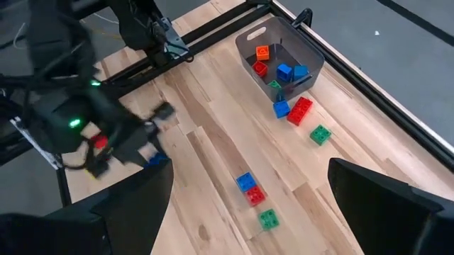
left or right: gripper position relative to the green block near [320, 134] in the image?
left
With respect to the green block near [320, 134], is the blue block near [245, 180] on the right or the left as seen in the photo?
left
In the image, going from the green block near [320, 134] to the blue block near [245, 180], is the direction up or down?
down
